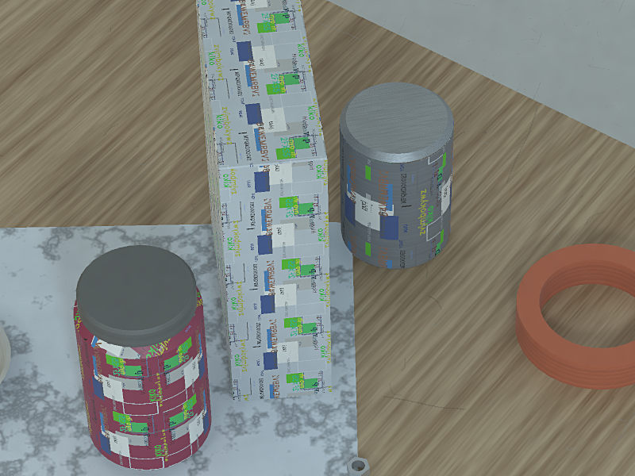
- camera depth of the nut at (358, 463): 5 feet.
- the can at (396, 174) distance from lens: 5 feet.
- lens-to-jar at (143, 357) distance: 5 feet.
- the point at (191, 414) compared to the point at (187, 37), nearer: The point at (191, 414).
